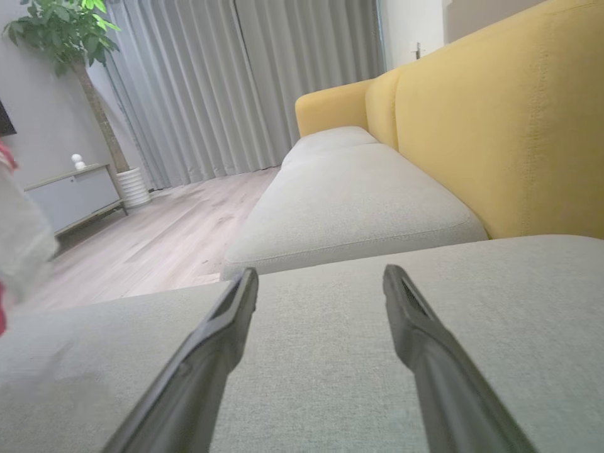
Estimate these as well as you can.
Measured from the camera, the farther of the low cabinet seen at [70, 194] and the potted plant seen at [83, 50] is the potted plant.
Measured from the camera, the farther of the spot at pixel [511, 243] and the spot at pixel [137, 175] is the spot at pixel [137, 175].
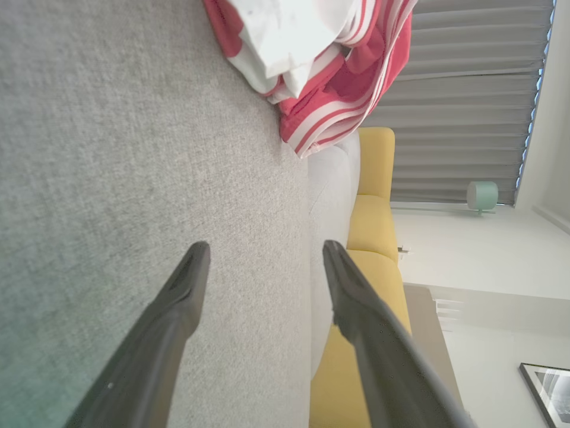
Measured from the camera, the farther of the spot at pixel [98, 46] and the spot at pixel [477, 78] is the spot at pixel [477, 78].
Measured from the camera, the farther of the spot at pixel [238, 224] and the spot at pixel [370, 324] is the spot at pixel [238, 224].
